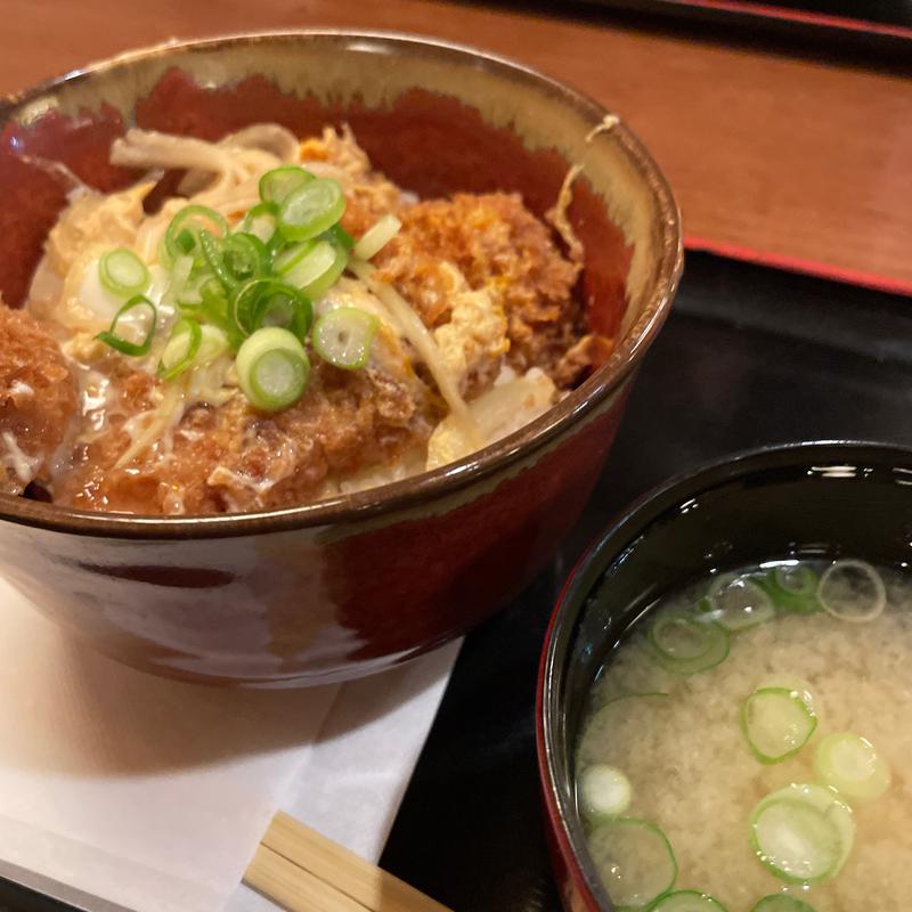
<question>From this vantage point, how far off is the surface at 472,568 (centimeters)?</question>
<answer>25.7 centimeters</answer>
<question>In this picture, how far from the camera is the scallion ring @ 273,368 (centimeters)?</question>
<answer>27.0 centimeters</answer>
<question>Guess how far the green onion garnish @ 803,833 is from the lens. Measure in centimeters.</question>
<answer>24.5 centimeters</answer>
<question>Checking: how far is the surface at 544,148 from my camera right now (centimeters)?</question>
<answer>31.9 centimeters</answer>
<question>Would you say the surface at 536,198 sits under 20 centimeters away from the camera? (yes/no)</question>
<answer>no</answer>
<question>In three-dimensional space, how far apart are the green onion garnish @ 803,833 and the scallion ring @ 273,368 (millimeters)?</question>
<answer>128 millimeters</answer>
